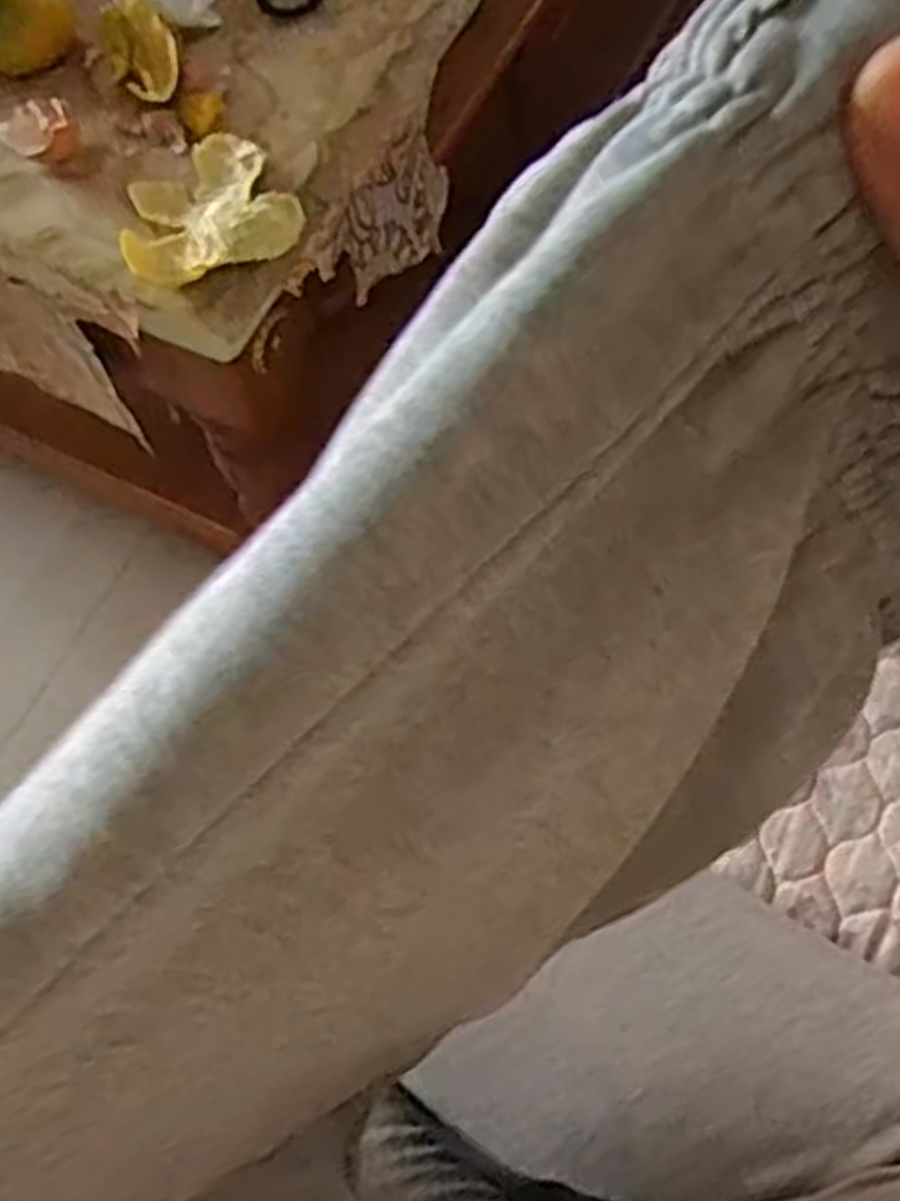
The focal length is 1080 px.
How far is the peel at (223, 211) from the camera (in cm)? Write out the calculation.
Edge pixels: (121, 254), (266, 163)
Actual size ≈ 8.8 cm
Apparent size = √((266 - 121)² + (254 - 163)²) = 171 px
Depth = focal length · actual size / apparent size = 1080 · 8.8 / 171 = 55.6 cm
